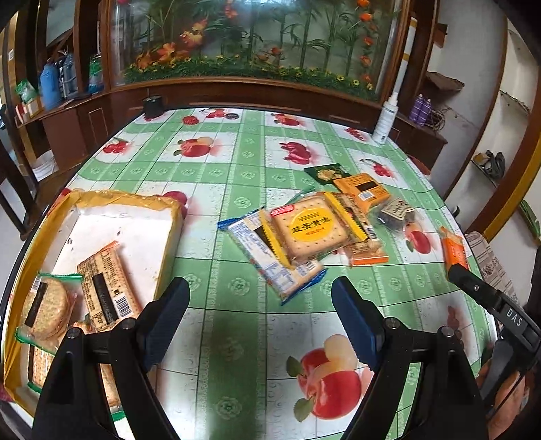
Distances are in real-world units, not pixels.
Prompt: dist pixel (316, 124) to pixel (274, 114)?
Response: 12.3 centimeters

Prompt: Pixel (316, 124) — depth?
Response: 55.2 centimeters

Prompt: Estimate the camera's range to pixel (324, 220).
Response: 22.8 centimeters

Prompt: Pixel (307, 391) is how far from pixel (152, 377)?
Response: 13.5 centimeters

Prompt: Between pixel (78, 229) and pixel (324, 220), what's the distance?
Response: 32.3 centimeters

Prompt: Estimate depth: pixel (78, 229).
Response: 20.6 centimeters

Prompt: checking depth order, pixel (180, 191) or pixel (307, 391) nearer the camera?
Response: Pixel (307, 391)

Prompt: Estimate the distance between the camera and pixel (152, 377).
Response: 12.3 centimeters

